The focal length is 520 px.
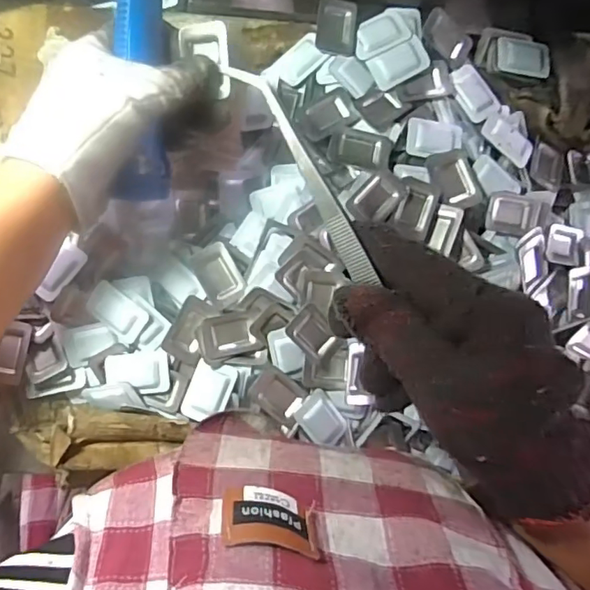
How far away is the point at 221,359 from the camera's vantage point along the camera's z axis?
33.1cm

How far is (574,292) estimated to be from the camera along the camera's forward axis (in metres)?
0.408

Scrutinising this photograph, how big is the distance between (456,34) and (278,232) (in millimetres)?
191

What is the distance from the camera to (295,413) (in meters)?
0.345

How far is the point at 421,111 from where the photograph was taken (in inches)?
14.66

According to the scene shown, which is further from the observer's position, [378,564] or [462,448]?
[462,448]

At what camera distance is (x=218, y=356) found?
32.8 centimetres

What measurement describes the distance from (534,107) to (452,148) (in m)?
0.062

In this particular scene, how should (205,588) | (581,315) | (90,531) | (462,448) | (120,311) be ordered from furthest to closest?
(581,315), (120,311), (462,448), (90,531), (205,588)

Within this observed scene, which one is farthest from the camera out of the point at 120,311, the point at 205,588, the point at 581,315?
the point at 581,315

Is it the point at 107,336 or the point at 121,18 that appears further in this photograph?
the point at 107,336

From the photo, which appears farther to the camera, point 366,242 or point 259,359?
point 259,359

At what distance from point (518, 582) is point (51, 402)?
27.1 centimetres

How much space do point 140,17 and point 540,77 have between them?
0.283 meters

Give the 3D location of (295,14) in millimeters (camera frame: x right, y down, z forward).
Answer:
(-2, -193, 354)

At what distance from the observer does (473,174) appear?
1.227ft

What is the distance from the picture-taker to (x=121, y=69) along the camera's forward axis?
24.6cm

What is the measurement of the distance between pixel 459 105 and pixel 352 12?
9.8 centimetres

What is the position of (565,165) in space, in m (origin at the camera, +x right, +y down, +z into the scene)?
(0.185, -0.093, 0.405)

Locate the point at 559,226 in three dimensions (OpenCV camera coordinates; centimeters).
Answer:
(17.9, -4.9, 40.0)

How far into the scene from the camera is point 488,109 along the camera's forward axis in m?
0.387

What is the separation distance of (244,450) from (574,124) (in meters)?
0.305

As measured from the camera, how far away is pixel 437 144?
372mm
